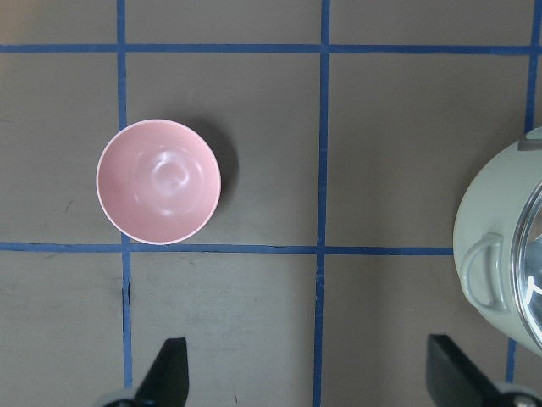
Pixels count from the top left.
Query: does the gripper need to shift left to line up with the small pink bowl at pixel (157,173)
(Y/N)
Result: Y
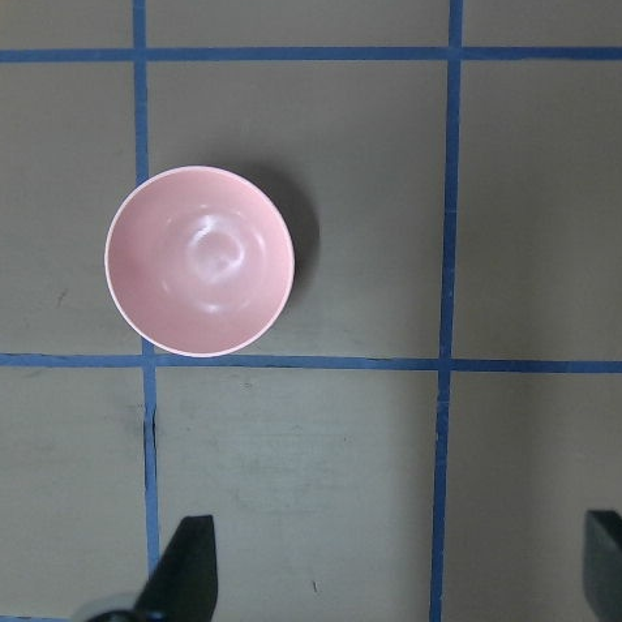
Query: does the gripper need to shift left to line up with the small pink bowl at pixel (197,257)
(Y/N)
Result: Y
